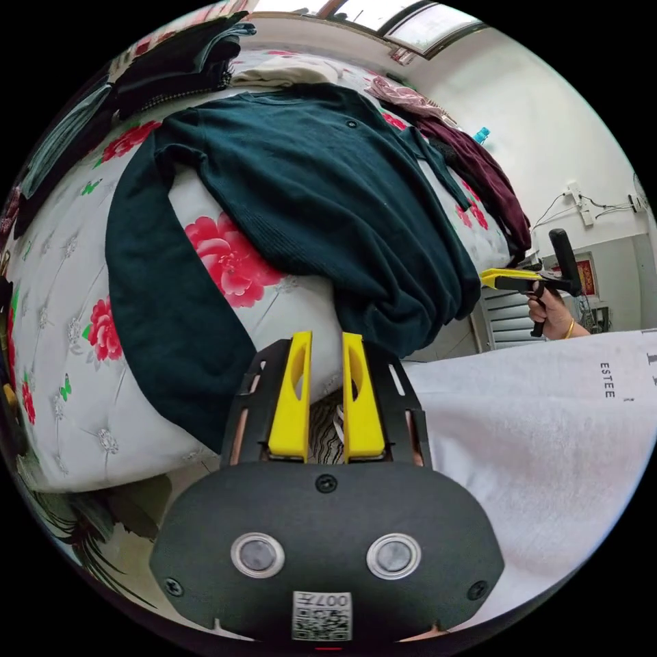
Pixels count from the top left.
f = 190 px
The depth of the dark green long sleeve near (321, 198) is 7.5 inches.
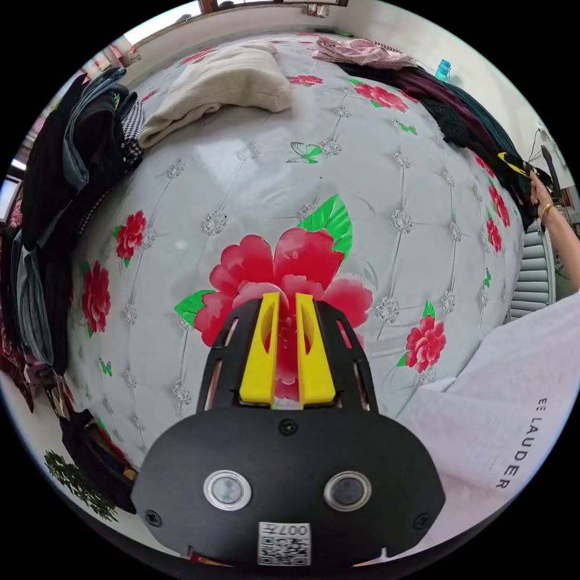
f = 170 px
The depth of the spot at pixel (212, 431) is 1.6 inches.
